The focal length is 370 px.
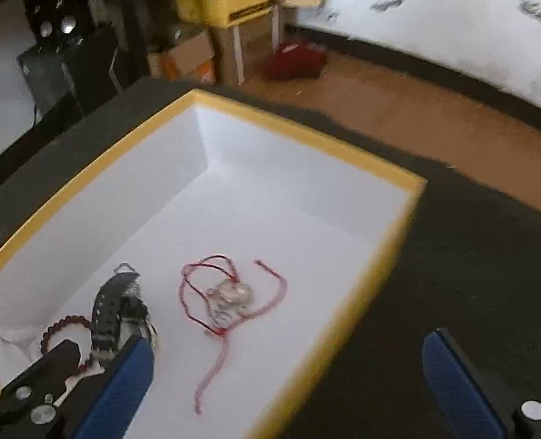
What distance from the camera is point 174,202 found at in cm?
39.8

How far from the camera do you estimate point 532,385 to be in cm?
24.2

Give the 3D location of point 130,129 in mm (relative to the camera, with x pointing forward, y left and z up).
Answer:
(505, 209, 136)

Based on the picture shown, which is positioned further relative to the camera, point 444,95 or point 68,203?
point 444,95

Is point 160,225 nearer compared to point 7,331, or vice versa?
point 7,331

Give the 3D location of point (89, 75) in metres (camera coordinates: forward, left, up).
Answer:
(0.954, 0.553, 0.443)

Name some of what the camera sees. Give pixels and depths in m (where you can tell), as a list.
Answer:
- red bead bracelet (62, 326)
- yellow-rimmed white box (348, 325)
- black watch (108, 314): 0.249 m

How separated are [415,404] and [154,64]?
1.16m

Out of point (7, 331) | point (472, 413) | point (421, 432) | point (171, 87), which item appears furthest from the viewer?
point (171, 87)

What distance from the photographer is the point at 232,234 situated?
0.37 metres

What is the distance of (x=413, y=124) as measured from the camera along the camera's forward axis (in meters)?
1.23

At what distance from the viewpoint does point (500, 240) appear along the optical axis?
346 mm

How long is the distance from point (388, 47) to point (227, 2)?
0.73m

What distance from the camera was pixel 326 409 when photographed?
0.26m

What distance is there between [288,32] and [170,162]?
154.4cm

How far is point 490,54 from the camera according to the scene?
3.783 feet

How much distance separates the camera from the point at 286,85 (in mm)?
1403

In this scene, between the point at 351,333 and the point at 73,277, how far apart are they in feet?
0.88
